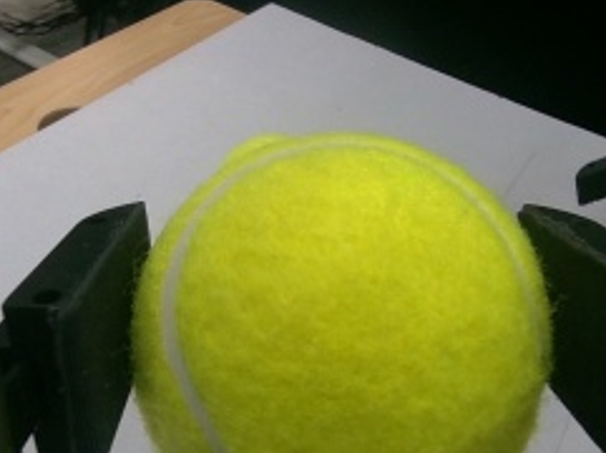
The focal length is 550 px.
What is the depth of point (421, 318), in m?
0.078
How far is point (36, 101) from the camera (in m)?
0.457
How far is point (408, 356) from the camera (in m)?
0.077
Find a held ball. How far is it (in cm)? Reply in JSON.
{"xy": [343, 338], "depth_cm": 7.6}
